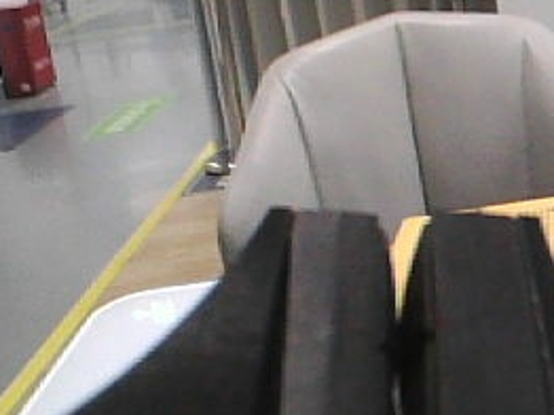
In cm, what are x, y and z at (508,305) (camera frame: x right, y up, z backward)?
(2.1, -0.9, -9.7)

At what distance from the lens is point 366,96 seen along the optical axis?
1231 mm

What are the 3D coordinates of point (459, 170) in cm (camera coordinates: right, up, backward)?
(21.7, 4.2, -122.9)

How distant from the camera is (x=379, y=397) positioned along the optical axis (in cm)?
9.0

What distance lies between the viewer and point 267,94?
1237 mm

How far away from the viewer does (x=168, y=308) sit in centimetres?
95.8

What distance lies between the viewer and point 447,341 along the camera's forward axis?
0.091 m

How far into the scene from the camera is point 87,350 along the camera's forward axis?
911 millimetres

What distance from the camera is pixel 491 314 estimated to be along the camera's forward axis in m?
0.095

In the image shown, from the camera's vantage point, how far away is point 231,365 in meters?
0.088

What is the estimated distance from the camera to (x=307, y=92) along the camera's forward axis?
122.6 centimetres
